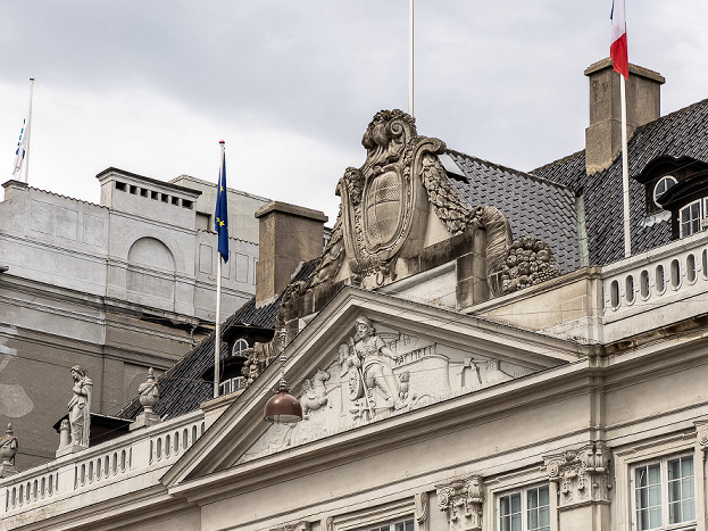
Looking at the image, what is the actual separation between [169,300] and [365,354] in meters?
19.4

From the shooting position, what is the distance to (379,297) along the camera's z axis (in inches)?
1449

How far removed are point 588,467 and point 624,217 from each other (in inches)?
212

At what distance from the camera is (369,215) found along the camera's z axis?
38843 mm

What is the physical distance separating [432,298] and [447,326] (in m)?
1.67

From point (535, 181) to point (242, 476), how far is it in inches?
340

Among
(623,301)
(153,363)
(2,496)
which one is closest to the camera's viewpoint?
(623,301)

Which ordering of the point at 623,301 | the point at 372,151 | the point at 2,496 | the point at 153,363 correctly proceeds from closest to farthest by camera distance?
the point at 623,301
the point at 372,151
the point at 2,496
the point at 153,363

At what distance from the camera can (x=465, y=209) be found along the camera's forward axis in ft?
121

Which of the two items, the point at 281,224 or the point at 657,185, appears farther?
the point at 281,224

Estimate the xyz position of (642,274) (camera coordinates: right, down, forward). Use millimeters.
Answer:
(4656, 147, 32861)

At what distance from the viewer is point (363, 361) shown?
37500 millimetres

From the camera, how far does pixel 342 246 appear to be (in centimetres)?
3969

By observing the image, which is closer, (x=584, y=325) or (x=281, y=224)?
(x=584, y=325)

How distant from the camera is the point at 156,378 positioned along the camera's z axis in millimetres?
54048

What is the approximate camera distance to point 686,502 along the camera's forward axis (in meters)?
31.4

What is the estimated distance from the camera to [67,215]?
54.8m

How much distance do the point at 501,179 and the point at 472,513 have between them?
30.0 feet

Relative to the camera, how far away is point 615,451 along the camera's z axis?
3283 cm

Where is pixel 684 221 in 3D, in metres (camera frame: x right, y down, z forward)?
(5.85, -0.78, 36.04)

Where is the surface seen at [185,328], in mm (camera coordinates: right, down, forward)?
(-4622, 1718, 56014)

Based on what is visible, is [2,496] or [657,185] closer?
[657,185]

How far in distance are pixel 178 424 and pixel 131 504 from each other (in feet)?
6.42
